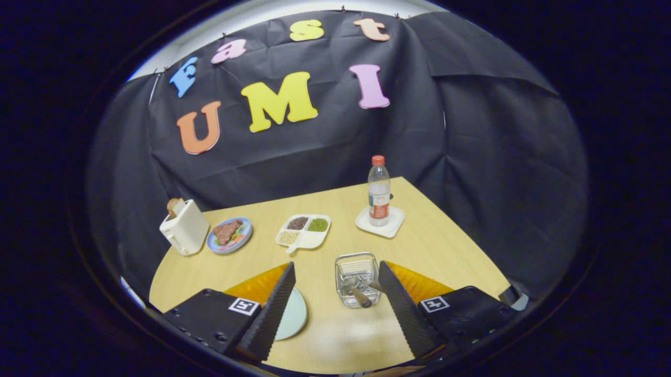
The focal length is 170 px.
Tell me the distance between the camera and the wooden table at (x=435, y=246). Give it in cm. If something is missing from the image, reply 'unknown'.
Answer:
37.2 cm.
